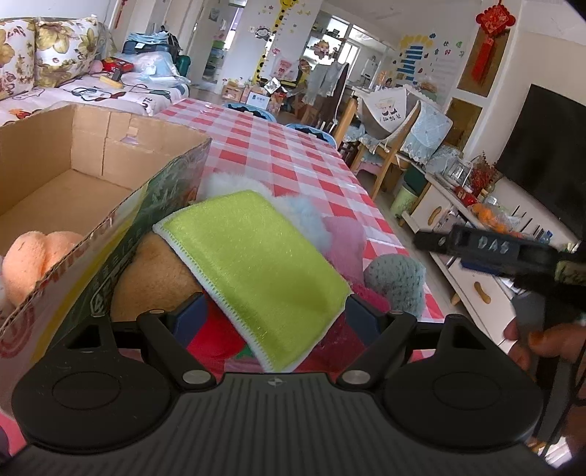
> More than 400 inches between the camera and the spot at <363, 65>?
No
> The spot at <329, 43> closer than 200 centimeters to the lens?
No
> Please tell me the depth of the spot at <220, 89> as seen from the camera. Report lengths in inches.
Roughly 144.7 inches
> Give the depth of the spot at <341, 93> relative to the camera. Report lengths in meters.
Roughly 1.925 meters
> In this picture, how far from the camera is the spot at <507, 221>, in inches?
Roughly 42.7 inches
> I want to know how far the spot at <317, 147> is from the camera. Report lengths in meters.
Roughly 0.862 meters
